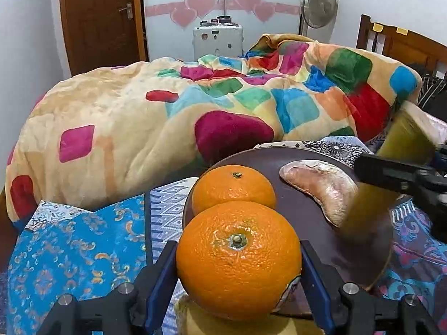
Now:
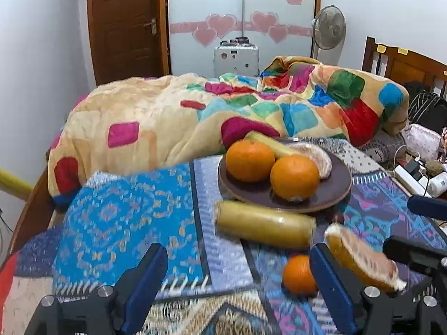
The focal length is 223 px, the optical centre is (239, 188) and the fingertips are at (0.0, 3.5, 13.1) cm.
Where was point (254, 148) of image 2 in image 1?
[236, 187]
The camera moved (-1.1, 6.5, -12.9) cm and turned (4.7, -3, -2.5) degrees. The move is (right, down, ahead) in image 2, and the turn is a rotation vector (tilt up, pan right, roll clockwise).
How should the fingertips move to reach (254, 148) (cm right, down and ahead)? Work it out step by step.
Same point in image 1: (236, 187)
Lens distortion: small
Without the rotation = (236, 187) rotated by (-4.7, 3, 2.5) degrees = (247, 205)
Shift in y = 205 - 148 = 57 px
Pixels from centre = 205 - 188 = 17 px
Depth = (focal length * move down - pixels from centre * move ahead) / shift = (223 * 6.5 - 17 * (-12.9)) / 57 = (1449.5 - (-219.3)) / 57 = 1668.8 / 57 = 29.3 cm
Right of the camera = (x - centre x) * depth / focal length = (254 - 239) * 29.3 / 223 = 2.0 cm
Down from the camera = (y - centre y) * depth / focal length = (148 - 188) * 29.3 / 223 = -5.3 cm
Offset = (right, down, depth) - fingertips = (2.0, -5.3, 29.3) - (0.0, 3.5, 13.1) = (2.0, -8.8, 16.2) cm
Between the fingers? no
